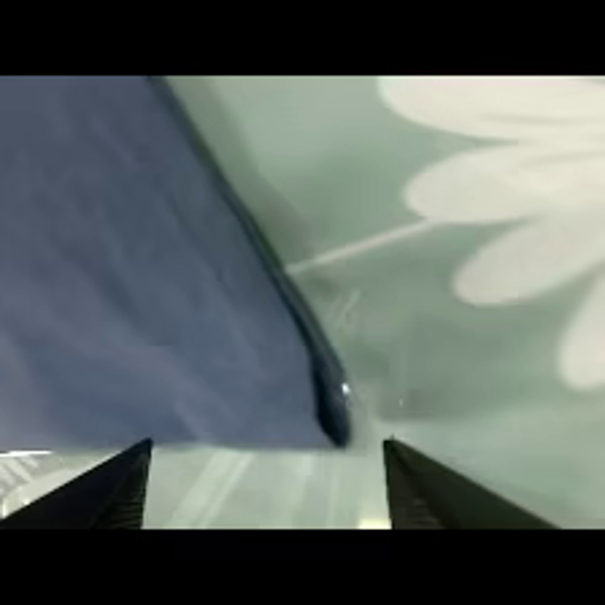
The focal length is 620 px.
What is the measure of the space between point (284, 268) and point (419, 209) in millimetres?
41

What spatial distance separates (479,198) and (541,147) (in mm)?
15

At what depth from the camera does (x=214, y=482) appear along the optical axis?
246 mm

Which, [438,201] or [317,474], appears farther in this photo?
[317,474]

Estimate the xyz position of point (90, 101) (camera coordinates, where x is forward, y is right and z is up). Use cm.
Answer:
(15.8, -4.4, 6.0)

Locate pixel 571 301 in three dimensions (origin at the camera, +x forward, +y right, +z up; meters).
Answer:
(0.134, 0.066, 0.008)

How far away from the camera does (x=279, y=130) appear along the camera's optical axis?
14.0 centimetres

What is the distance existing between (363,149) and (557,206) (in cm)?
4.1

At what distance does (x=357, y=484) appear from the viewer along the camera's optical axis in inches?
8.10

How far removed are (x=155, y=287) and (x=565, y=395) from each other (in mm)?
117

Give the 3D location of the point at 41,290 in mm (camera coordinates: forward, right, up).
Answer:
(215, -77, 16)

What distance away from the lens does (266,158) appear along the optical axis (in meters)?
0.146

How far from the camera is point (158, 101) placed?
0.491 ft

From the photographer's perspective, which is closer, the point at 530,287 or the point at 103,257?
the point at 530,287

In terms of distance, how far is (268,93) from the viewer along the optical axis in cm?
13.6

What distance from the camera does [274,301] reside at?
0.173 m

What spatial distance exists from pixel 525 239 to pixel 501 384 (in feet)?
0.136

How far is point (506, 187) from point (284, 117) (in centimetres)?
5.0

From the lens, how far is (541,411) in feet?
0.507

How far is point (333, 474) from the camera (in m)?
0.208
